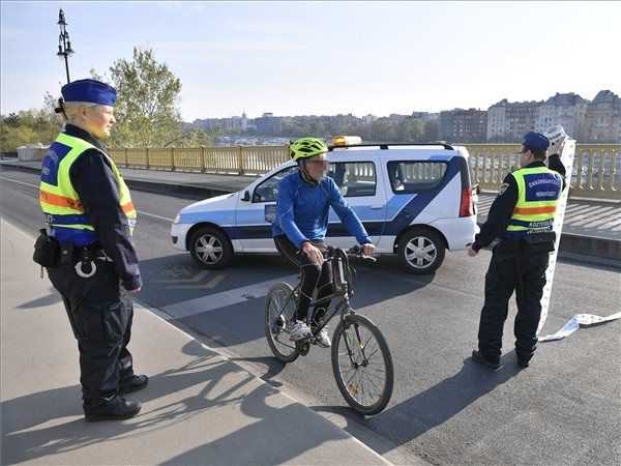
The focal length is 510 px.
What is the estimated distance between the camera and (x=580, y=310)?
5.62m

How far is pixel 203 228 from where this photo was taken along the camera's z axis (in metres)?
7.75

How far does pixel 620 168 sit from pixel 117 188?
11.7 metres

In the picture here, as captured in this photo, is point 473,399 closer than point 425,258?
Yes

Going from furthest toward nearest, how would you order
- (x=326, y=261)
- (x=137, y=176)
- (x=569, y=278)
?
(x=137, y=176) → (x=569, y=278) → (x=326, y=261)

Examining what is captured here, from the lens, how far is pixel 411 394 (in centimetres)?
386

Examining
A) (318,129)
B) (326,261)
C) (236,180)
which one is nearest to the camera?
(326,261)

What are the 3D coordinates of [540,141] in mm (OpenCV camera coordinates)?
(1822, -725, 4023)

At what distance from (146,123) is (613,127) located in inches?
1694

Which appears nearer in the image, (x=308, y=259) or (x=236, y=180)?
(x=308, y=259)

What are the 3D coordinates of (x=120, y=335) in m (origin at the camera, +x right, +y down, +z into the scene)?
(-1.17, 0.63, 3.13)

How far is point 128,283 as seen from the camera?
301cm

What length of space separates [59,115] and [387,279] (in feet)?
16.1

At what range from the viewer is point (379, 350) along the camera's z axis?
3355 mm

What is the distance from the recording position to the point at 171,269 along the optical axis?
792cm

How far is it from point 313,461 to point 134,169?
32.3 m

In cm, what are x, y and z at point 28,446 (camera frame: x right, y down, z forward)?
(-165, 125, 298)

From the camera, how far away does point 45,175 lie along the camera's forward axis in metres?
2.96

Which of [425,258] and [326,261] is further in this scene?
[425,258]

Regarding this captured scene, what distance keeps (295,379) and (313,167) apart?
1.75 meters

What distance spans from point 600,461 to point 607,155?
10.2 m

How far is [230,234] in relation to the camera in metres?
7.67

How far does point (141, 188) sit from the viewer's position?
21422mm
